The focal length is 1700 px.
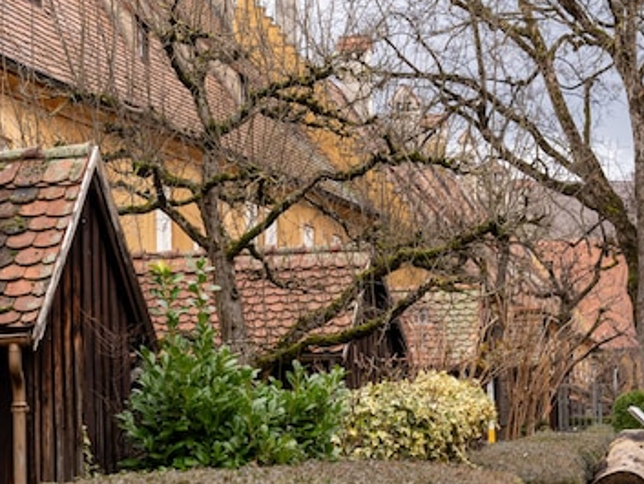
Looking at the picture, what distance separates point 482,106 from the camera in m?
25.2

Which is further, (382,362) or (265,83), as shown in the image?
(382,362)

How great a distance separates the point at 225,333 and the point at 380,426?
5.24 feet

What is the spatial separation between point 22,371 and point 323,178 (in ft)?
13.4

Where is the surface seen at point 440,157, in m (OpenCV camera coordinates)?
(1.07, -0.76, 15.26)

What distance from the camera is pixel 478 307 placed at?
29.3 meters

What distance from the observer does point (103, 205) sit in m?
13.1

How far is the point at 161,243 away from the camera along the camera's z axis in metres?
33.9

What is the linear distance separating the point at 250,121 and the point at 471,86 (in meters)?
11.5

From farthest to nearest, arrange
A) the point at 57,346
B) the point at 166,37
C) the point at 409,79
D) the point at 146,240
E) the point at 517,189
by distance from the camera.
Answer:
the point at 146,240 → the point at 409,79 → the point at 517,189 → the point at 166,37 → the point at 57,346

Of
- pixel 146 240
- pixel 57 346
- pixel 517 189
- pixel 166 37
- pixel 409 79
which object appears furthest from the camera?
pixel 146 240

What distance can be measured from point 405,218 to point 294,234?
15.3m

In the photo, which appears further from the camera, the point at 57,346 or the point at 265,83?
the point at 265,83

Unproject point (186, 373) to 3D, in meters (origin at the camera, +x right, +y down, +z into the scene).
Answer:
(-1.03, 1.00, 12.94)

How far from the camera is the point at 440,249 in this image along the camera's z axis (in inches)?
591

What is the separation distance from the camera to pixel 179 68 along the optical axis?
49.0 feet

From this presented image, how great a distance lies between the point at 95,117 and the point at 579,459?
20.9 ft

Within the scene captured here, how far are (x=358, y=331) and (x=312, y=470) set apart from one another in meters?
5.67

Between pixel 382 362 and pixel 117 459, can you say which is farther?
pixel 382 362

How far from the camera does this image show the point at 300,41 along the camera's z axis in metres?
17.3

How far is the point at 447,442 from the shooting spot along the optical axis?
15189 mm

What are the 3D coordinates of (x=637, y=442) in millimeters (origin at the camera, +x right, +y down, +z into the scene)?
(3945, 2509, 21142)

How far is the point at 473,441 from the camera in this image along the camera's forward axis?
16.6 meters
